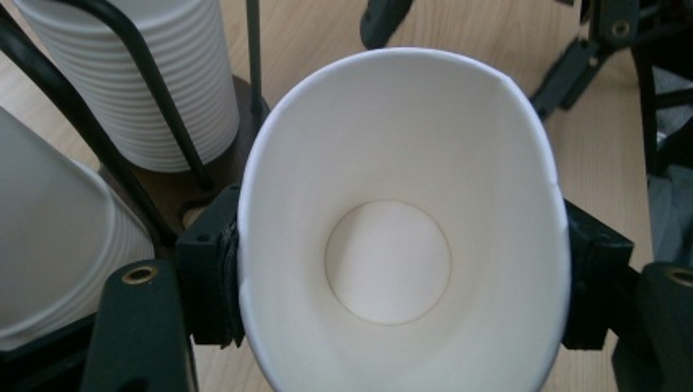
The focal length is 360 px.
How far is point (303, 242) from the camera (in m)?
0.114
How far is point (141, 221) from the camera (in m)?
0.177
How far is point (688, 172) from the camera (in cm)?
30.2
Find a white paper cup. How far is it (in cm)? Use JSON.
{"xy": [402, 226], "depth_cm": 15.1}
